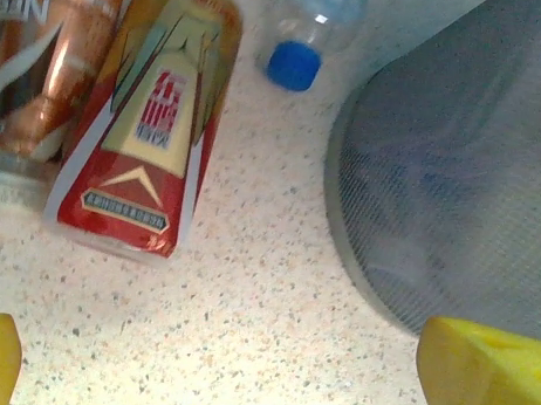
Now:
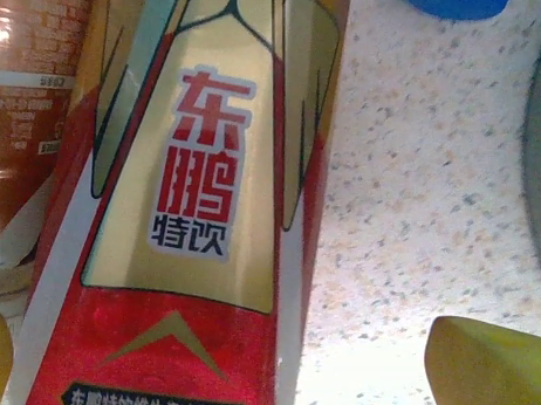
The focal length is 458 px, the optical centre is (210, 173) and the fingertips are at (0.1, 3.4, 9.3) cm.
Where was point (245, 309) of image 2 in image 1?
[172, 174]
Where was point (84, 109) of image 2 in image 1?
[108, 79]
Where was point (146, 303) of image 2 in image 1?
[128, 161]
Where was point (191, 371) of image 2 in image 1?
[144, 196]
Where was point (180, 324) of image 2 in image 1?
[143, 174]
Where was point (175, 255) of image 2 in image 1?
[144, 143]
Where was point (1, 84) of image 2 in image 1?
[68, 62]
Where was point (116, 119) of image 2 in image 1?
[126, 83]
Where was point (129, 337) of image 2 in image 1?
[118, 175]
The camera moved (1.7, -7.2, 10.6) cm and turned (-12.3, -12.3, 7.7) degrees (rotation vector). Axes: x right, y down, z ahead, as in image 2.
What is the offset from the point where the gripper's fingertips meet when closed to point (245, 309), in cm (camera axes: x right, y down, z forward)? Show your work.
In image 1: (172, 174)
Lens distortion: small
With the camera's turn undone = (172, 174) rotated by (12.3, 12.3, -7.7) degrees = (265, 72)
Disparity in y = 72 - 309 = -237 px
Pixels from centre = 72 - 173 = -101 px
Depth = (focal length × move down - pixels from centre × move ahead) / disparity = (458 × (-7.2) - (-101) × 10.6) / (-237) = (-3297.6 - (-1070.6)) / (-237) = -2227 / (-237) = 9.4 cm
Right of the camera = (x - centre x) × depth / focal length = (245 - 210) × 9.4 / 458 = 0.7 cm
Down from the camera = (y - centre y) × depth / focal length = (309 - 173) × 9.4 / 458 = 2.8 cm
Offset = (right, down, depth) - fingertips = (0.7, 2.8, 9.4) - (0.1, 3.4, 9.3) = (0.6, -0.6, 0.1) cm
Between the fingers? yes
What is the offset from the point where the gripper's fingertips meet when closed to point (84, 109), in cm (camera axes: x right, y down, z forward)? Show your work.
In image 1: (108, 79)
Lens distortion: small
With the camera's turn undone = (108, 79) rotated by (12.3, 12.3, -7.7) degrees = (186, -17)
Disparity in y = -17 - 109 = -126 px
Pixels from centre = -17 - 173 = -190 px
Depth = (focal length × move down - pixels from centre × move ahead) / disparity = (458 × (-7.2) - (-190) × 10.6) / (-126) = (-3297.6 - (-2014)) / (-126) = -1283.6 / (-126) = 10.2 cm
Right of the camera = (x - centre x) × depth / focal length = (84 - 210) × 10.2 / 458 = -2.8 cm
Down from the camera = (y - centre y) × depth / focal length = (109 - 173) × 10.2 / 458 = -1.4 cm
Offset = (right, down, depth) - fingertips = (-2.8, -1.4, 10.2) - (0.1, 3.4, 9.3) = (-2.9, -4.8, 0.9) cm
Between the fingers? no
